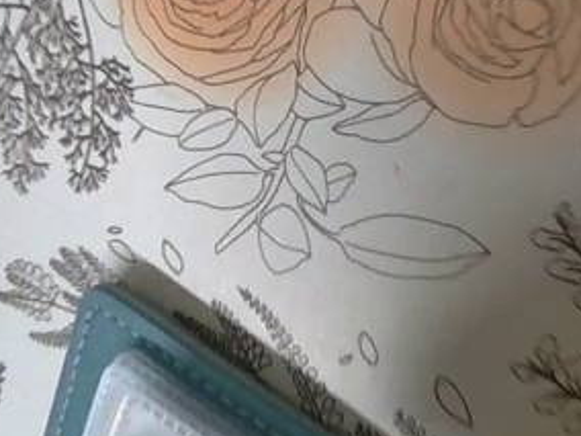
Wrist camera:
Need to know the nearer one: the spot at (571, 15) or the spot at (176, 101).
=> The spot at (571, 15)
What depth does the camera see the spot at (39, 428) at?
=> 14.7 centimetres
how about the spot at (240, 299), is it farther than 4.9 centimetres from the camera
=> Yes
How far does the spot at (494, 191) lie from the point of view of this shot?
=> 9.5 centimetres
